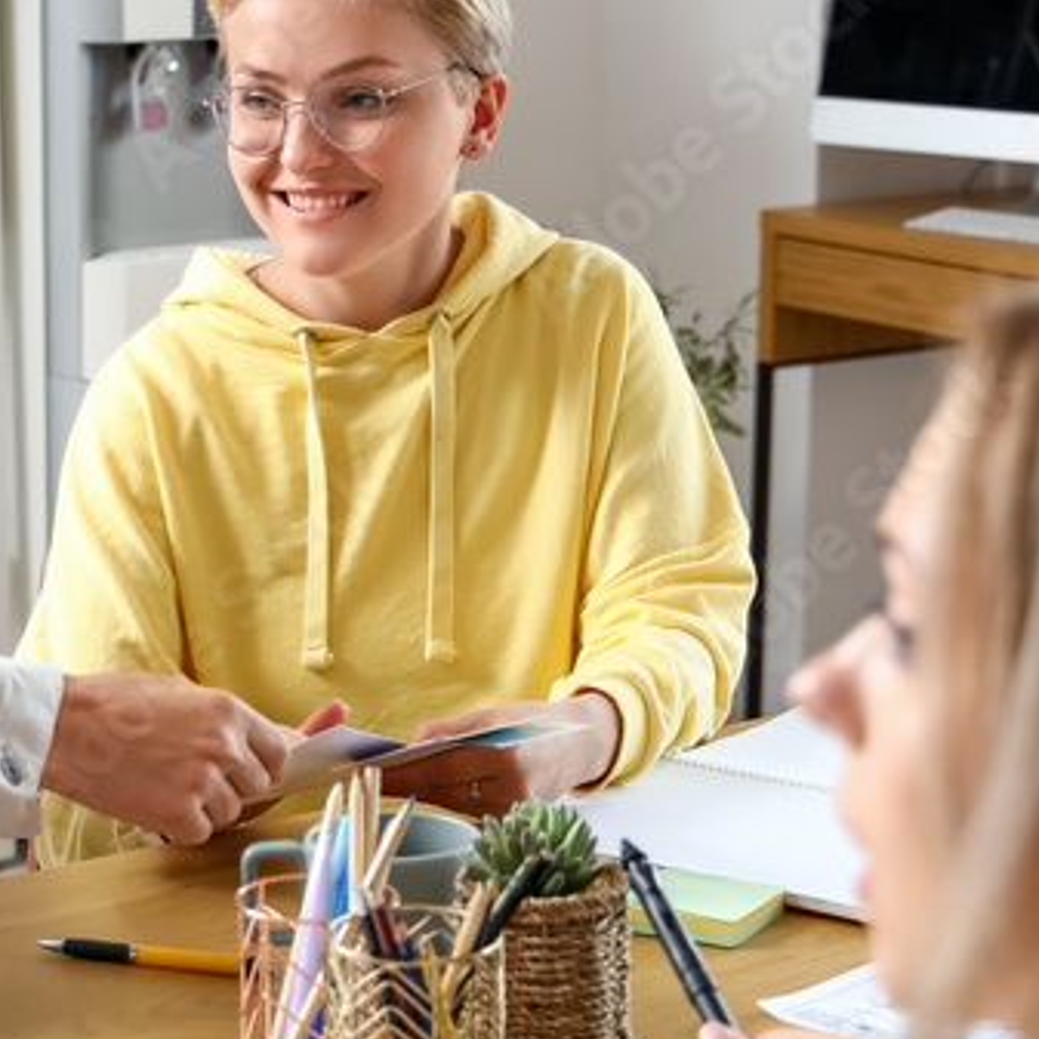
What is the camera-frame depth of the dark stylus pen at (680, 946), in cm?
141.3
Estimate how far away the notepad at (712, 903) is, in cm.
164.4
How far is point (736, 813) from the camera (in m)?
1.825
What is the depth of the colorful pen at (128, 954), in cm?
156.0
